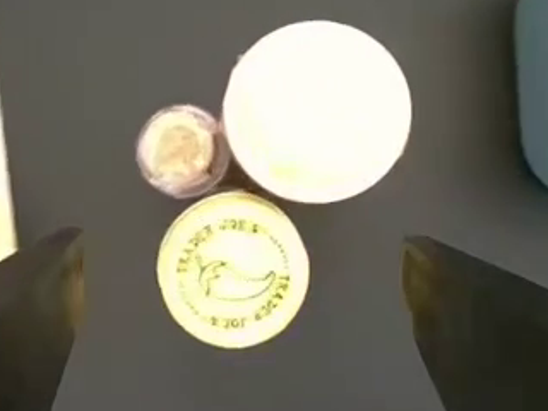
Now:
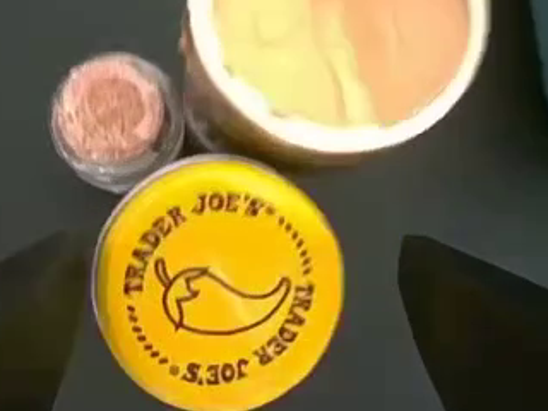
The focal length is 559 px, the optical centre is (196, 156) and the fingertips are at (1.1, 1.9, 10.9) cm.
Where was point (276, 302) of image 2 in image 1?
[266, 284]
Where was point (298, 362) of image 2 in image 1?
[278, 321]
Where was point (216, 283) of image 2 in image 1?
[230, 271]
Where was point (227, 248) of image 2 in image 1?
[238, 251]
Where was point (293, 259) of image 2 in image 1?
[278, 260]
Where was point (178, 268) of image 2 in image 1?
[209, 260]
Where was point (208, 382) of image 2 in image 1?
[222, 328]
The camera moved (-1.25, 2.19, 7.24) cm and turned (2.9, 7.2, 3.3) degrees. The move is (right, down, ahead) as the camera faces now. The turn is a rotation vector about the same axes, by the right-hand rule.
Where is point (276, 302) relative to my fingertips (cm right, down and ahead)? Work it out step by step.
Same point in image 1: (266, 284)
Lens distortion: small
Corrected for the turn = (266, 284) rotated by (-2.9, -7.2, -3.3) degrees = (204, 311)
Disparity in x = 204 - 276 = -72 px
Pixels from centre = 204 - 196 = 8 px
Depth = (focal length * move right - pixels from centre * move ahead) / disparity = (559 * (-1.25) - 8 * 7.24) / (-72) = (-698.75 - 57.92) / (-72) = -756.67 / (-72) = 10.5 cm
Right of the camera = (x - centre x) * depth / focal length = (276 - 196) * 10.5 / 559 = 1.5 cm
Down from the camera = (y - centre y) * depth / focal length = (302 - 156) * 10.5 / 559 = 2.7 cm
From the fingertips = (right, down, depth) - fingertips = (1.5, 2.7, 10.5) - (1.1, 1.9, 10.9) = (0.4, 0.8, -0.4) cm
Would closing now pinch that exact spot? yes
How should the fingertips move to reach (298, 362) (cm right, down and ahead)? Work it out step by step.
Same point in image 1: (278, 321)
Lens distortion: small
Corrected for the turn = (278, 321) rotated by (-2.9, -7.2, -3.3) degrees = (218, 347)
Disparity in x = 218 - 298 = -80 px
Pixels from centre = 218 - 196 = 22 px
Depth = (focal length * move right - pixels from centre * move ahead) / disparity = (559 * (-1.25) - 22 * 7.24) / (-80) = (-698.75 - 159.28) / (-80) = -858.03 / (-80) = 10.7 cm
Right of the camera = (x - centre x) * depth / focal length = (298 - 196) * 10.7 / 559 = 2.0 cm
Down from the camera = (y - centre y) * depth / focal length = (362 - 156) * 10.7 / 559 = 3.9 cm
From the fingertips = (right, down, depth) - fingertips = (2.0, 3.9, 10.7) - (1.1, 1.9, 10.9) = (0.9, 2.0, -0.2) cm
Would closing now pinch that exact spot? no
